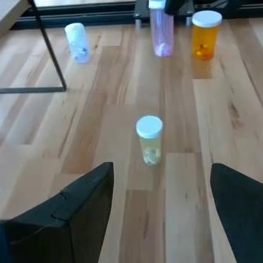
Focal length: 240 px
end effector to the yellow-green bottle at [149, 140] axial - 13 centimeters
